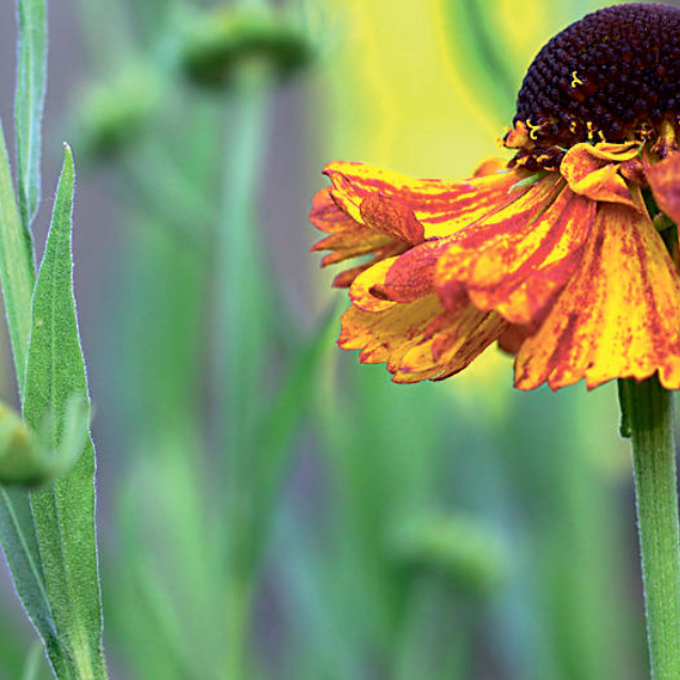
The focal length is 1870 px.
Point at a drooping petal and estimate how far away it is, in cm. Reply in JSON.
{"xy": [493, 257], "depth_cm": 13.2}
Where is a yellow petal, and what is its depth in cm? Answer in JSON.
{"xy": [615, 313], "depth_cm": 13.1}
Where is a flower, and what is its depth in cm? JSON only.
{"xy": [657, 227], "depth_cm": 14.1}
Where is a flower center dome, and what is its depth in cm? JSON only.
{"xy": [641, 80], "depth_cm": 15.2}
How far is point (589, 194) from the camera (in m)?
0.137
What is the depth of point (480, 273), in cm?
12.9
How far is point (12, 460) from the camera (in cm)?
11.1
